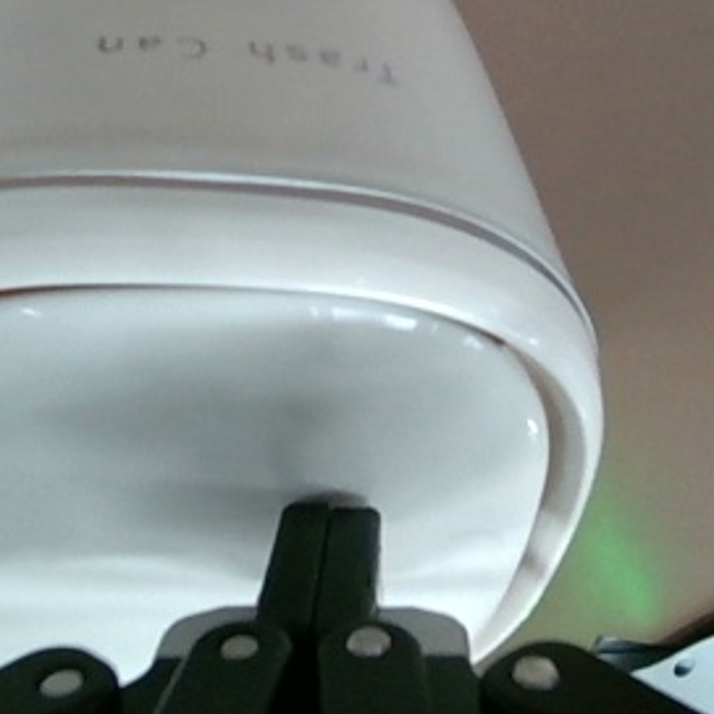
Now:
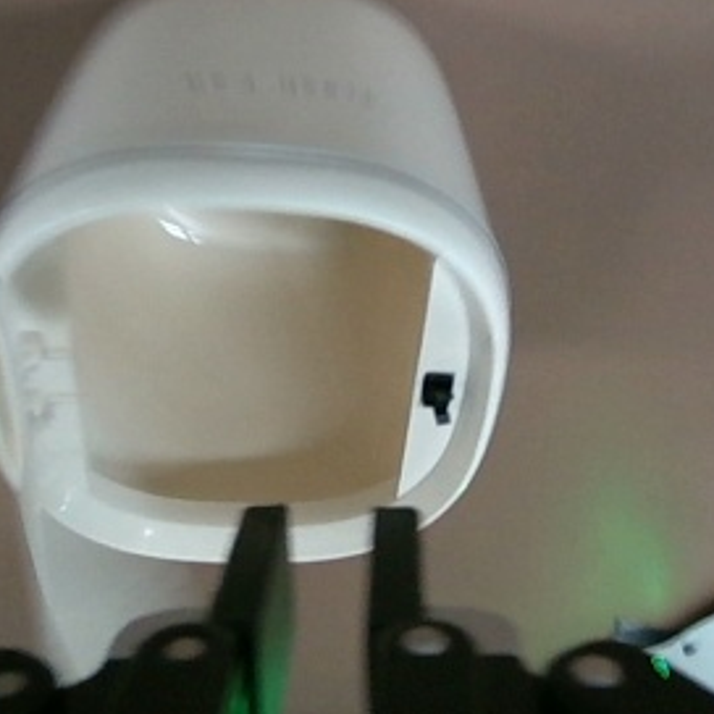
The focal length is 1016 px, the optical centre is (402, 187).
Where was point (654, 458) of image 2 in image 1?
[664, 473]
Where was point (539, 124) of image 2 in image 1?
[577, 92]
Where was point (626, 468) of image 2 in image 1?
[629, 484]
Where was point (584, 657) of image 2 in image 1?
on the gripper
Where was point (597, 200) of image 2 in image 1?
[638, 188]
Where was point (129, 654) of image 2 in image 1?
on the gripper
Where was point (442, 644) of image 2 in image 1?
on the gripper
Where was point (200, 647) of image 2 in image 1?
on the gripper
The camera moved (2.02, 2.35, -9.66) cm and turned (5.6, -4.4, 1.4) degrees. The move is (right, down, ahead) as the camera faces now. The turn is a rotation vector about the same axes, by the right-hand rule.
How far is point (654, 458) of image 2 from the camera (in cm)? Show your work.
Same point in image 1: (664, 473)
Lens distortion: small
With the camera's turn undone = (664, 473) rotated by (-5.6, 4.4, -1.4) degrees = (768, 584)
Shift in y = 584 - 458 = 126 px
Pixels from centre = 584 - 187 = 397 px
Depth = (focal length * move down - pixels from centre * move ahead) / shift = (1016 * 2.35 - 397 * (-9.66)) / 126 = (2387.6 - (-3835.02)) / 126 = 6222.62 / 126 = 49.4 cm
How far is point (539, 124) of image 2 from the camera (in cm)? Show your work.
Same point in image 1: (577, 92)
Lens distortion: small
With the camera's turn undone = (577, 92) rotated by (-5.6, 4.4, -1.4) degrees = (656, 186)
Shift in x = 656 - 539 = 117 px
Pixels from centre = 656 - 402 = 254 px
Depth = (focal length * move right - pixels from centre * move ahead) / shift = (1016 * 2.02 - 254 * (-9.66)) / 117 = (2052.32 - (-2453.64)) / 117 = 4505.96 / 117 = 38.5 cm
